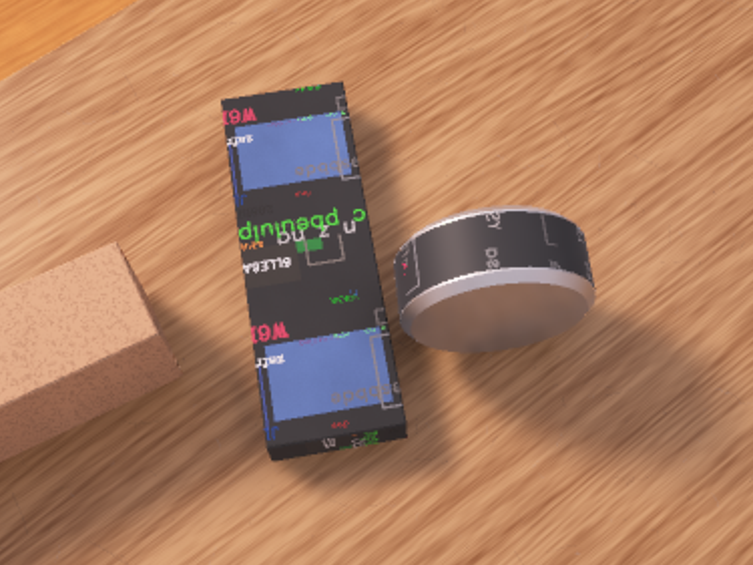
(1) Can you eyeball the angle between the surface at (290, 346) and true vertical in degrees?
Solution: 90
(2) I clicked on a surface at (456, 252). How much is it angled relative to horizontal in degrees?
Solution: 25
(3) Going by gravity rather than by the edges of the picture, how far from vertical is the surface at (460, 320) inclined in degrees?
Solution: 0
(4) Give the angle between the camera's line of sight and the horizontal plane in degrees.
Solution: 66
